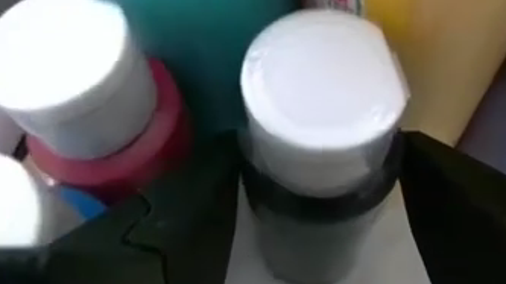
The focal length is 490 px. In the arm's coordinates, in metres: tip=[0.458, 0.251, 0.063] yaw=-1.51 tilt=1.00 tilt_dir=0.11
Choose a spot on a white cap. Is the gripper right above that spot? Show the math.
White cap: at (322, 99)
Going straight down, the gripper lands at: (323, 156)
Offset right in the image: about -0.001 m
Offset up in the image: about -0.009 m (measured in the arm's xy plane; from this camera angle, the point appears above the landing spot)
Image right, in the arm's axes = (cos(yaw), sin(yaw)) = (cos(-1.51), sin(-1.51)) = (0.061, -0.998)
Image up, in the arm's axes = (-sin(yaw), cos(yaw)) = (0.998, 0.061)
Move = offset right * image right + offset up * image up = -0.001 * (0.061, -0.998) + (-0.009) * (0.998, 0.061) = (-0.009, 0.000) m
New position = tip + move = (0.458, 0.251) + (-0.009, 0.000) = (0.449, 0.251) m
Distance to move = sqrt((-0.009)^2 + 0.000^2) = 0.009 m
Lined up (within 0.02 m)? 0.009 < 0.02, so yes
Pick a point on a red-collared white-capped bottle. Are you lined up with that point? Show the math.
Red-collared white-capped bottle: at (69, 75)
Going straight down, the gripper lands at: (323, 156)
Offset right in the image: about -0.040 m
Offset up in the image: about -0.005 m (measured in the arm's xy plane; from this camera angle, the point appears above the landing spot)
Image right, in the arm's axes = (cos(yaw), sin(yaw)) = (cos(-1.51), sin(-1.51)) = (0.061, -0.998)
Image up, in the arm's axes = (-sin(yaw), cos(yaw)) = (0.998, 0.061)
Move = offset right * image right + offset up * image up = -0.040 * (0.061, -0.998) + (-0.005) * (0.998, 0.061) = (-0.007, 0.040) m
New position = tip + move = (0.458, 0.251) + (-0.007, 0.040) = (0.451, 0.291) m
Distance to move = sqrt((-0.007)^2 + 0.040^2) = 0.041 m
Lined up (within 0.02 m)? 0.041 >= 0.02, so no
